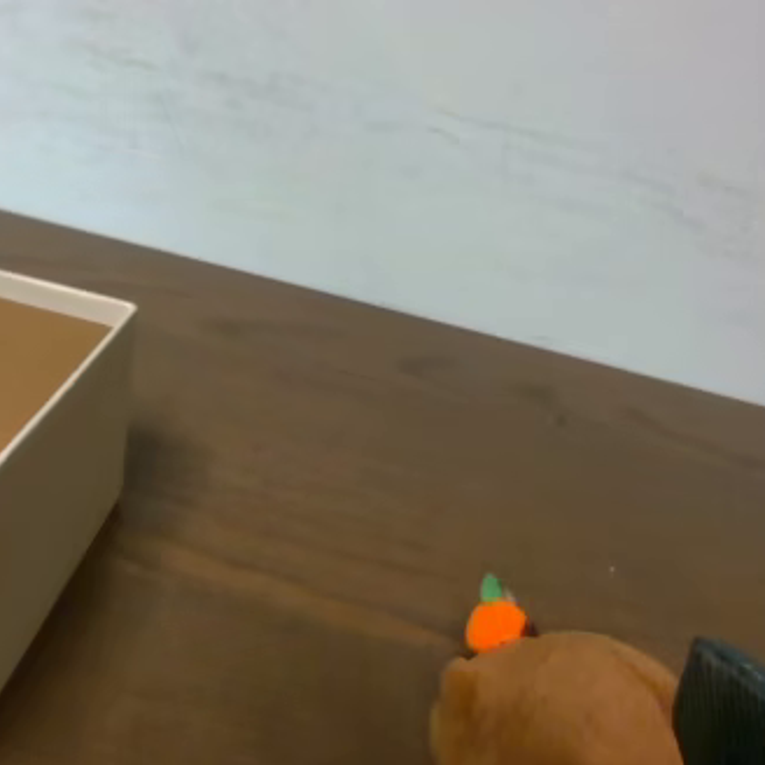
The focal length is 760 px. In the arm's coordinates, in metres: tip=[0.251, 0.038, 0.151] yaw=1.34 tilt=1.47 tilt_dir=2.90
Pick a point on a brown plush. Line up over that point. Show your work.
Brown plush: at (551, 733)
Spot straight below the gripper: below the image
Error right in the image ≈ 0.081 m
Error up in the image ≈ 0.069 m
Image right, in the arm's axes = (cos(yaw), sin(yaw)) = (cos(1.34), sin(1.34)) = (0.229, 0.973)
Image up, in the arm's axes = (-sin(yaw), cos(yaw)) = (-0.973, 0.229)
Move = error right × image right + error up × image up = 0.081 × (0.229, 0.973) + 0.069 × (-0.973, 0.229) = (-0.049, 0.095) m
New position = tip + move = (0.251, 0.038) + (-0.049, 0.095) = (0.202, 0.133) m
Length of the move = √((-0.049)² + 0.095²) = 0.107 m
Lined up before the move (within 0.02 m)? 0.107 ≥ 0.02, so no
